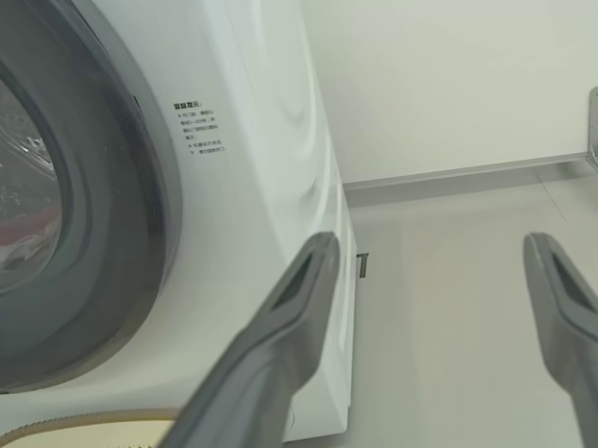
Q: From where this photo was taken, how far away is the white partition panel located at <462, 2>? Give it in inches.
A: 32.4
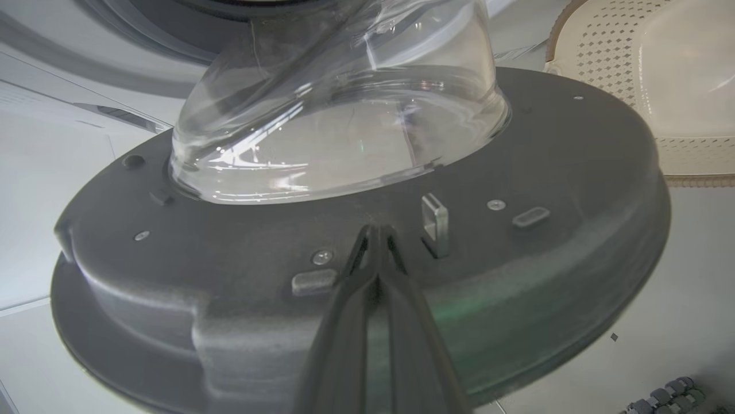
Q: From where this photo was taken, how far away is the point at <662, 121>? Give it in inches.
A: 13.2
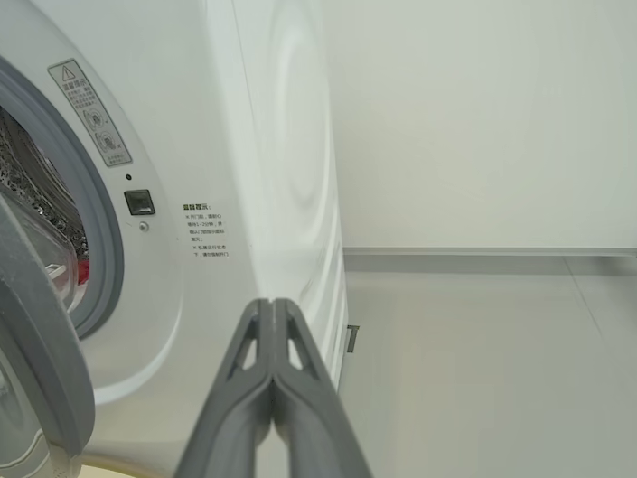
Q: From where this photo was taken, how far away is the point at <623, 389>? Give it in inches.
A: 26.6
